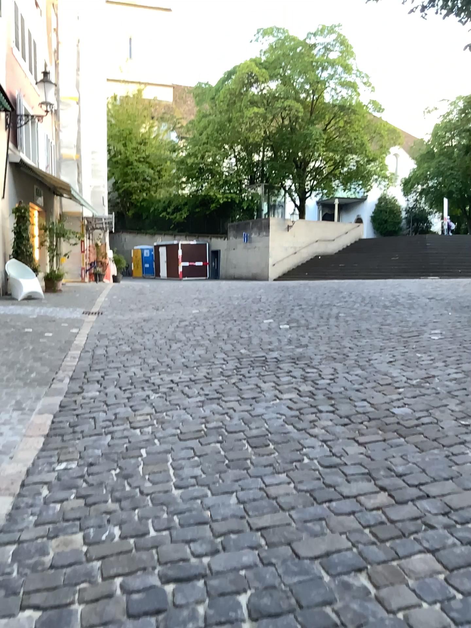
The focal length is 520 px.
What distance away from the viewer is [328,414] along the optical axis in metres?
3.90

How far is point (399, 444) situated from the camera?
3297mm

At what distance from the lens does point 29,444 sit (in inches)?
137

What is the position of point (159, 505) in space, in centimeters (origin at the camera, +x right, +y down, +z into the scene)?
(-38, 100, 263)

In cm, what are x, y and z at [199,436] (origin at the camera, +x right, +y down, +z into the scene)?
(-24, 88, 354)

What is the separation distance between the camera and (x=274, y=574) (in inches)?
81.3

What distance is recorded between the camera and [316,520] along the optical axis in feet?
8.02

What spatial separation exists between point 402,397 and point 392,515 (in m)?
1.87

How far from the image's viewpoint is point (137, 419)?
3914 mm

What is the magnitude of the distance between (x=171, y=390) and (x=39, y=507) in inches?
83.5

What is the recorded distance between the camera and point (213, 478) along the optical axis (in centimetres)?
291

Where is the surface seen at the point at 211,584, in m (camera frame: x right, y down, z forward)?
(-0.09, 1.06, 2.01)

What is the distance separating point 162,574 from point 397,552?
3.20 feet

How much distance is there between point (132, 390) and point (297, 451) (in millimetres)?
1963

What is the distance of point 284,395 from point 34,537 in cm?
249

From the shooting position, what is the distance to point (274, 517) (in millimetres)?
2475

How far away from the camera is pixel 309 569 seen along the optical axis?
2.09 meters
